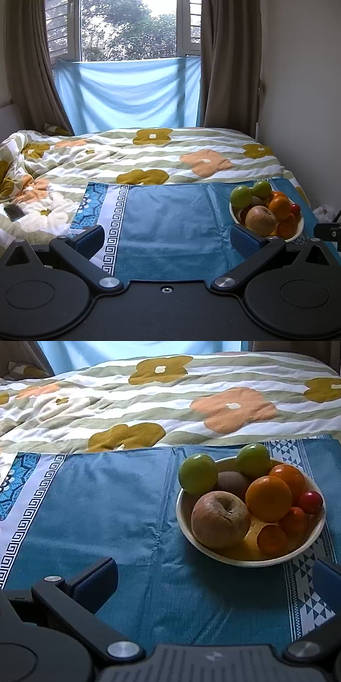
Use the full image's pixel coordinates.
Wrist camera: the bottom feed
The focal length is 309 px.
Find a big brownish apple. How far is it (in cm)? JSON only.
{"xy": [220, 520], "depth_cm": 34.9}
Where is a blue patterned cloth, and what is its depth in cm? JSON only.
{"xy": [109, 514], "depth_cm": 45.9}
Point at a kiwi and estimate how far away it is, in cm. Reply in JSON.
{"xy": [232, 482], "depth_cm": 43.9}
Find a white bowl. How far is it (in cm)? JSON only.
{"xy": [317, 532], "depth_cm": 36.7}
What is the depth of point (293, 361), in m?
1.305
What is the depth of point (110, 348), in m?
1.623
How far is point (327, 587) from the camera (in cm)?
11.4
